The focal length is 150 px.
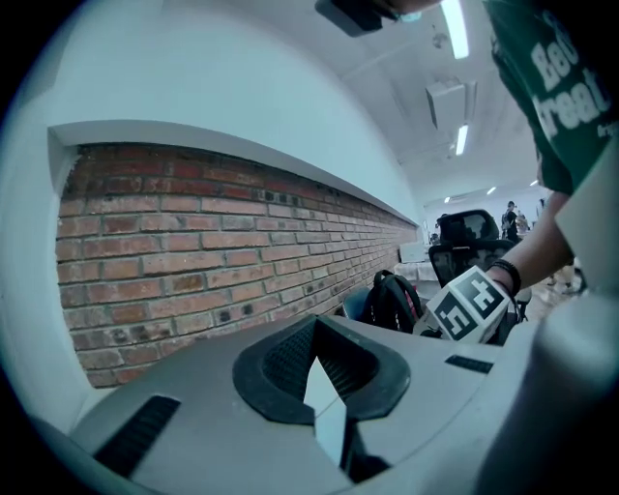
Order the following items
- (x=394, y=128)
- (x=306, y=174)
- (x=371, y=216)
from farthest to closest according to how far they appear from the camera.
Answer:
(x=394, y=128) → (x=371, y=216) → (x=306, y=174)

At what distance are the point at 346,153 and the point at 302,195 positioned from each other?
432 millimetres

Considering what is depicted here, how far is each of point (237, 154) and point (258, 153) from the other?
0.074 metres

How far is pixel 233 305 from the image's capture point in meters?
0.413

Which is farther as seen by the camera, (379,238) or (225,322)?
(379,238)

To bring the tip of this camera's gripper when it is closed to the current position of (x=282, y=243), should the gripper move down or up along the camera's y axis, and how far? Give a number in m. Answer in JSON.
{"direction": "up", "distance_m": 0.067}

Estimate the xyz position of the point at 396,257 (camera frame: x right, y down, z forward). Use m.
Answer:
(1.065, 0.142, 1.722)

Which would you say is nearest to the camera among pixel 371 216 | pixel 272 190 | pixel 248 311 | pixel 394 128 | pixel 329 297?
pixel 248 311

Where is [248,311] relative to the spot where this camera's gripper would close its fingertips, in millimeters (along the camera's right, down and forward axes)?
(-225, 166, 334)

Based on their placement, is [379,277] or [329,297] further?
[329,297]

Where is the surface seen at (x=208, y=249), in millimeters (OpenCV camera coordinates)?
(-314, 10, 386)

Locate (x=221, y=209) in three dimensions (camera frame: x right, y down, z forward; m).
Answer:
(-0.298, -0.123, 0.427)

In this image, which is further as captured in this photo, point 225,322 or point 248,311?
point 248,311

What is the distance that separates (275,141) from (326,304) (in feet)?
2.415

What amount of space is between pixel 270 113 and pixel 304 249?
57.6 centimetres

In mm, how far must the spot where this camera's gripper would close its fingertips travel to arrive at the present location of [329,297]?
663

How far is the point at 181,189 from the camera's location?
33.7 cm

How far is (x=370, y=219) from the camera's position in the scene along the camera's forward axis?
4.163ft

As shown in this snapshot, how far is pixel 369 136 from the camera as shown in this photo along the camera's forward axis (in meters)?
1.341

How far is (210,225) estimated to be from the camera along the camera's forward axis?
0.397m

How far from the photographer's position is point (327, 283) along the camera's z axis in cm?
73.8

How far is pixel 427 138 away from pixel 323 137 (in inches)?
126.58

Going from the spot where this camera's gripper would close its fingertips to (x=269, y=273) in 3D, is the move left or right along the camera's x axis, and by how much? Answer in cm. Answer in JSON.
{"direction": "left", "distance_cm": 16.8}

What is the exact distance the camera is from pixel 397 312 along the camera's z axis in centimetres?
54.9

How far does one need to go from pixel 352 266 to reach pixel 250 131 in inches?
34.46

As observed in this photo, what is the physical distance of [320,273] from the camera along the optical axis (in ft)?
2.334

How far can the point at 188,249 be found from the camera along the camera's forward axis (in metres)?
0.344
